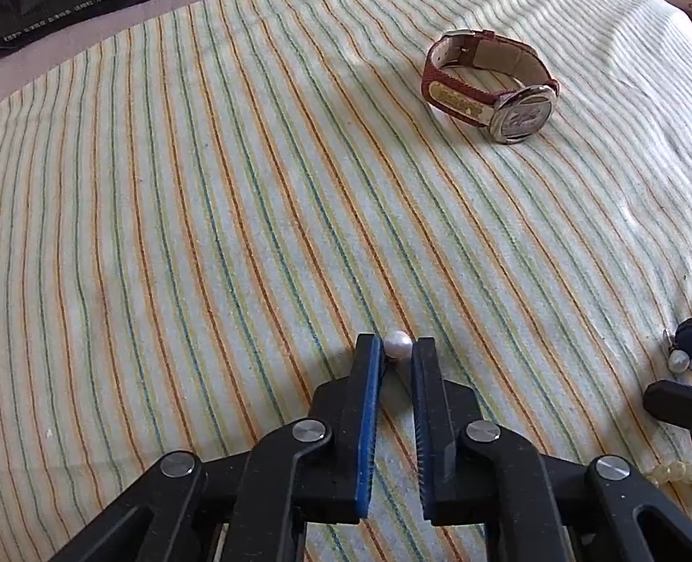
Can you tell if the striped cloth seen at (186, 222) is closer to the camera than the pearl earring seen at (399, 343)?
No
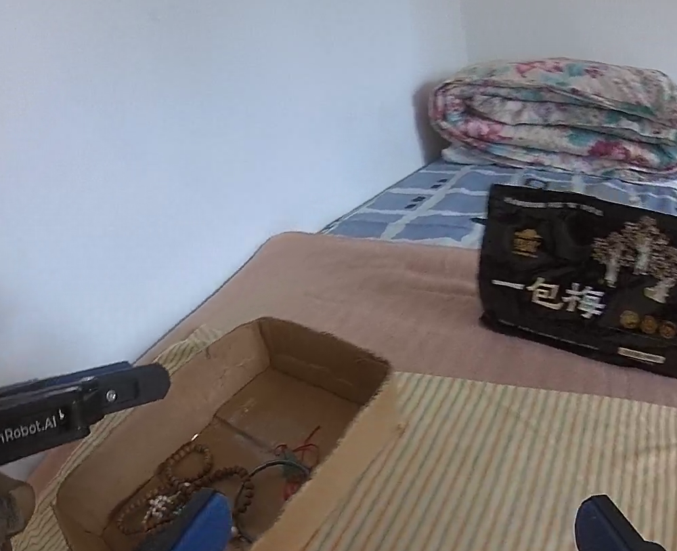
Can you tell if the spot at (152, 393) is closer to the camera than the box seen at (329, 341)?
Yes
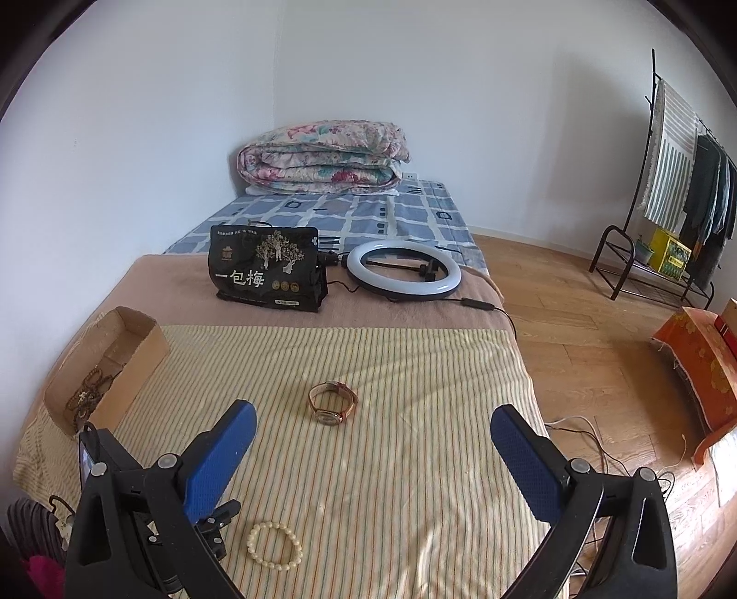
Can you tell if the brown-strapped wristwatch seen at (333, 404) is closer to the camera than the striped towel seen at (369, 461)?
No
